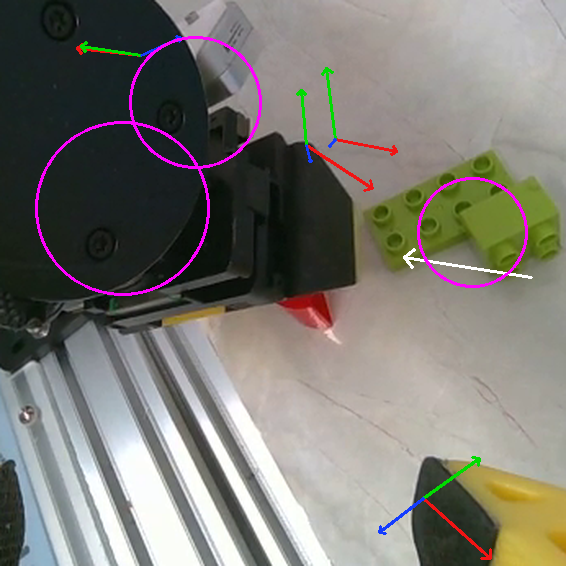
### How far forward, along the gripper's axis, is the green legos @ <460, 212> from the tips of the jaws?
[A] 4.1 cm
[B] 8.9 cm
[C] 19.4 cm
C

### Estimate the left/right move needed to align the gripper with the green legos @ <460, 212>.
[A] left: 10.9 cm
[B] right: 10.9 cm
B

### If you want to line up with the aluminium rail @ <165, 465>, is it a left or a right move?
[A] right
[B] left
B

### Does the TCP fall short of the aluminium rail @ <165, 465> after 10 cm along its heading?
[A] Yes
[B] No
A

